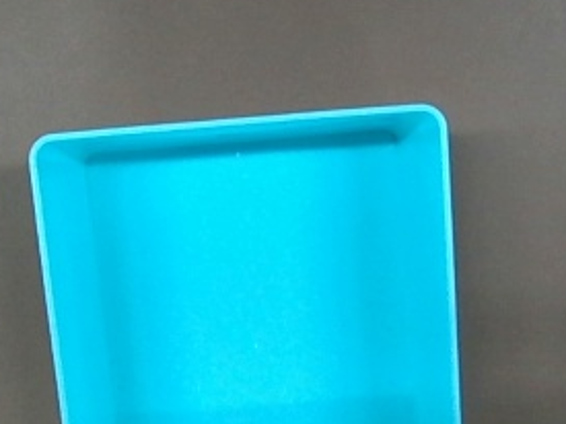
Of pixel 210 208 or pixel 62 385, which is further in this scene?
pixel 210 208

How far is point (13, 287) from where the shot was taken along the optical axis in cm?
56.0

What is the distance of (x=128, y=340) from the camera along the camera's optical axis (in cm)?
56.3

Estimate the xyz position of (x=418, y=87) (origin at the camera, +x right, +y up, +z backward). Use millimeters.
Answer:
(94, 85, -560)

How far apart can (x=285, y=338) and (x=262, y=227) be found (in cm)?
8.1

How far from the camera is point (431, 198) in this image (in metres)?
0.48

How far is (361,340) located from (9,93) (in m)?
0.30

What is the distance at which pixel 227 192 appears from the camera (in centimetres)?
56.0

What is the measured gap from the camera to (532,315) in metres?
0.57

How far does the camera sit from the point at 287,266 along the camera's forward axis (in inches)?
22.22

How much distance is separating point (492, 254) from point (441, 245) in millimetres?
114

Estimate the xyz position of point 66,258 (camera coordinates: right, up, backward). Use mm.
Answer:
(-133, -29, -488)

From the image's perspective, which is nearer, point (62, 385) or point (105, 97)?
point (62, 385)

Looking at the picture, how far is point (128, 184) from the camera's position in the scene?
557 mm

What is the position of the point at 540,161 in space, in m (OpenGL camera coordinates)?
(0.180, 0.035, -0.566)

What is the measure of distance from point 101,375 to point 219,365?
83 mm

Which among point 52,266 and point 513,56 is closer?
point 52,266

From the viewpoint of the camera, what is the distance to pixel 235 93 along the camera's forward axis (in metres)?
0.56

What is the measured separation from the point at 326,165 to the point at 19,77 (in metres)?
0.22

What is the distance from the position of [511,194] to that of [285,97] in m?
0.17

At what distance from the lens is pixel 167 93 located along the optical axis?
1.820 feet
